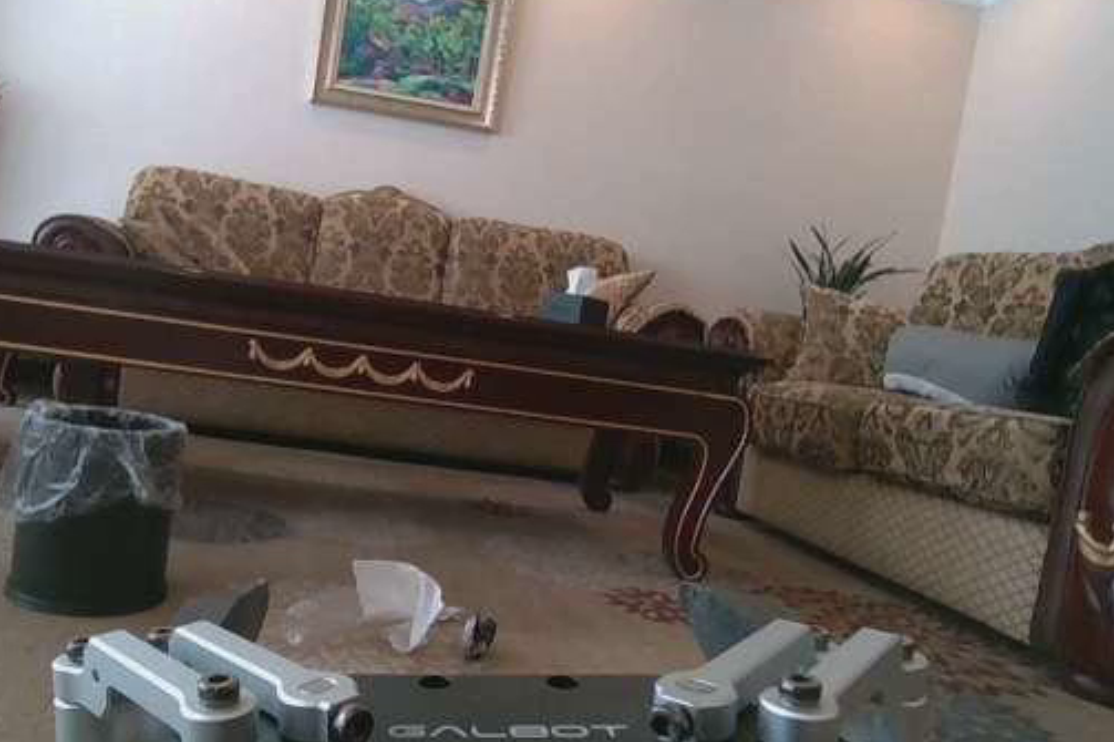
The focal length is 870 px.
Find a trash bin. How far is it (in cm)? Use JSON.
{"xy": [87, 488], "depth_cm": 115.7}
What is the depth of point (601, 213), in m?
3.864
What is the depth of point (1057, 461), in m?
1.534
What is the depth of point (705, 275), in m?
3.924
